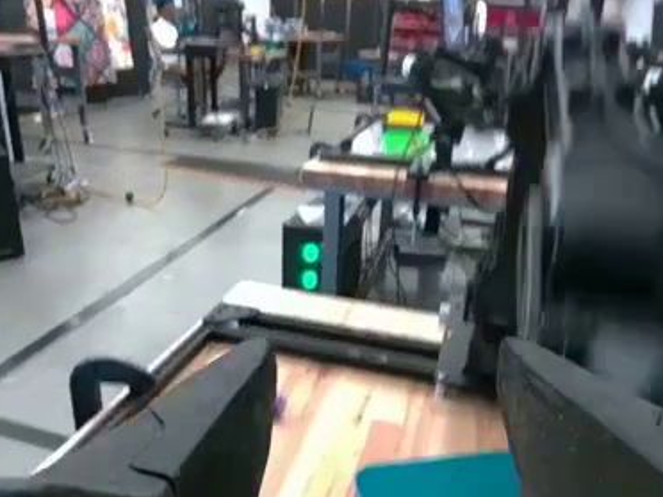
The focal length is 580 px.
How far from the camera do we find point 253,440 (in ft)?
0.28

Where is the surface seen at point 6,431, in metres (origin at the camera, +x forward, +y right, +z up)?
(1.901, -1.080, -0.610)

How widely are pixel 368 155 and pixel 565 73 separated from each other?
1.63m

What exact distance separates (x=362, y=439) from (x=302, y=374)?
0.14 meters

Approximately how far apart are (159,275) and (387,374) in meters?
2.62

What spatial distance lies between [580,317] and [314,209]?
2.31 meters

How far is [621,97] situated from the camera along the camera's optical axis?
0.31m

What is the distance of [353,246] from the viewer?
2.32m

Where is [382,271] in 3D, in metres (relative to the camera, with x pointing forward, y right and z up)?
(2.835, 0.250, -0.115)

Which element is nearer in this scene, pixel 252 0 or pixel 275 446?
pixel 275 446

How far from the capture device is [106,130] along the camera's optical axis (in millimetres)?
6182

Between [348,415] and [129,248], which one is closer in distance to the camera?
[348,415]

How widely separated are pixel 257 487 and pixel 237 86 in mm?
6251

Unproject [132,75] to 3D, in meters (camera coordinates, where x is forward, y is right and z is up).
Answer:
(6.101, -2.073, 1.802)

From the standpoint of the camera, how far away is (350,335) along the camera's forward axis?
0.79m

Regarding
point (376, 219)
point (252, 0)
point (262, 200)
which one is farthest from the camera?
point (252, 0)

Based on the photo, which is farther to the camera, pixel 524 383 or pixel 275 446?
pixel 275 446

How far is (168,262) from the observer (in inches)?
130.15

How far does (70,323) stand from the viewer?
2.62 meters

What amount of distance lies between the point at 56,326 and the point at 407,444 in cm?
236.9

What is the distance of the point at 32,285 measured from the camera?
116.35 inches

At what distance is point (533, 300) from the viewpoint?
235 millimetres

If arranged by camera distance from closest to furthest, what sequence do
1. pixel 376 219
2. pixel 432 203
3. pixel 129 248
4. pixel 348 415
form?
pixel 348 415
pixel 432 203
pixel 376 219
pixel 129 248
